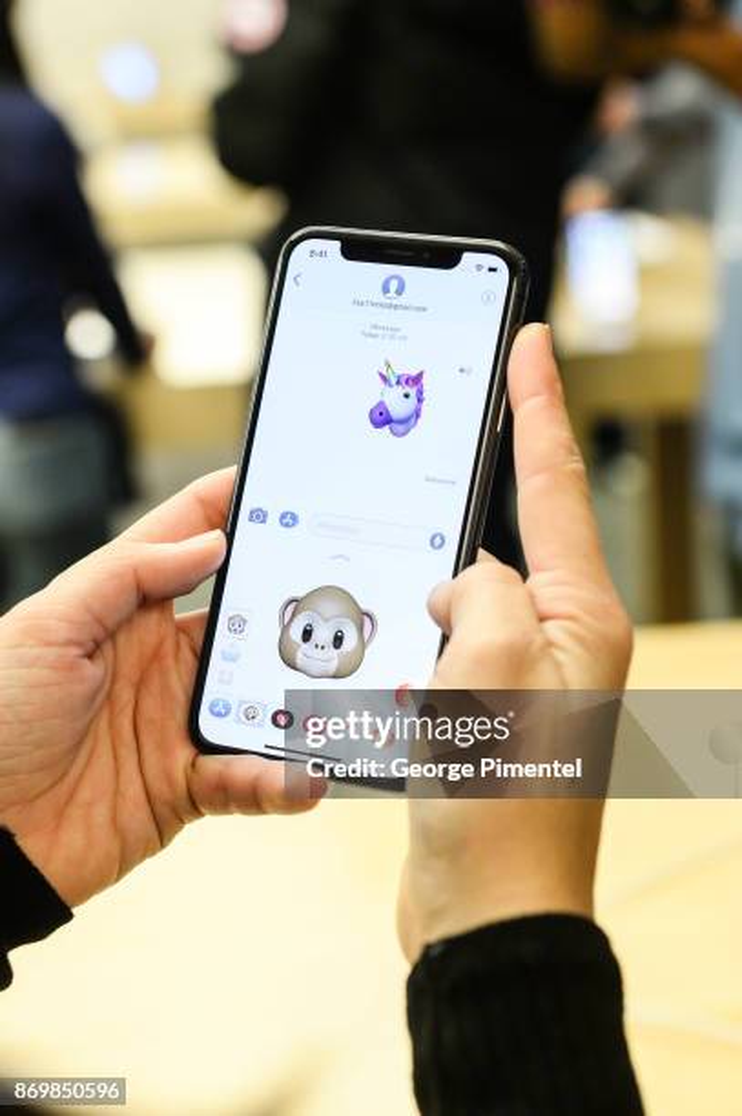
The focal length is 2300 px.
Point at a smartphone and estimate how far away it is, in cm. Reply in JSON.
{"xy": [358, 473], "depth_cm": 60.9}
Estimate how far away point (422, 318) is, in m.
0.61
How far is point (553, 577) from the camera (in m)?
0.54
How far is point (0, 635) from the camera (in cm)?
60.2
